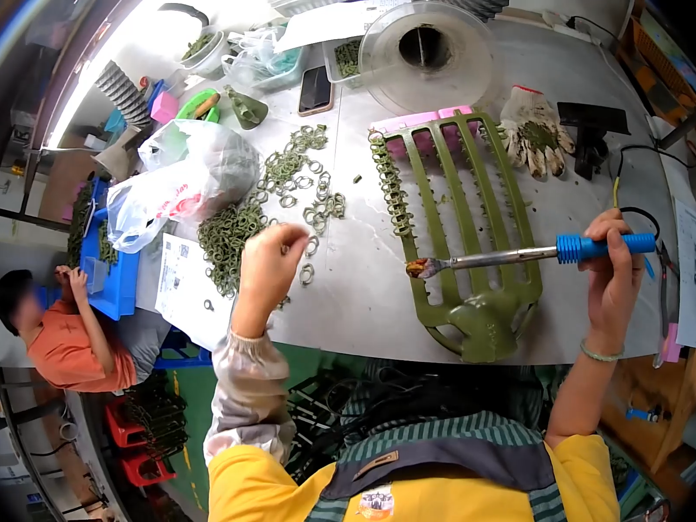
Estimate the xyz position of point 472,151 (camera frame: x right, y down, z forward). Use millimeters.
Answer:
(171, -152, 320)

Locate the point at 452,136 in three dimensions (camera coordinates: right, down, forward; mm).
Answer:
(166, -200, 374)

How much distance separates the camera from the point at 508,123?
1.191ft

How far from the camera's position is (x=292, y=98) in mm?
527

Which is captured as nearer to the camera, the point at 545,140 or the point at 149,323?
the point at 545,140

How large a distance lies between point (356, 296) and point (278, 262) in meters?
0.155

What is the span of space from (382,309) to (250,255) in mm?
211

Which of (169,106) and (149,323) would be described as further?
(149,323)

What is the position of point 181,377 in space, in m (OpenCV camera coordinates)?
(-1.234, 0.845, 1.564)

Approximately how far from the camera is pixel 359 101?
47.0cm

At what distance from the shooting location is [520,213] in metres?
0.298

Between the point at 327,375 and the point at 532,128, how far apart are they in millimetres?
1137

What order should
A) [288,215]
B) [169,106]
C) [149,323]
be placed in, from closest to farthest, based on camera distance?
[288,215], [169,106], [149,323]

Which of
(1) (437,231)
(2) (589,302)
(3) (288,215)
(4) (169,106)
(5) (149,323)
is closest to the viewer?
(2) (589,302)

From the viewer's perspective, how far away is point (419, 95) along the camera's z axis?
420mm

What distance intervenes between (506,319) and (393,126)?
31.3cm

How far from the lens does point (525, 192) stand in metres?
0.356

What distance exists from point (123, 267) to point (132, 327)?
0.431 m

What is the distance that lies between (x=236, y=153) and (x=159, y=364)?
1.154 metres

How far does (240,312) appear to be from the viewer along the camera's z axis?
0.961 feet

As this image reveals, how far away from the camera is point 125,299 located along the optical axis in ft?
1.954

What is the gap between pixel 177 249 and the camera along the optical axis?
1.898ft
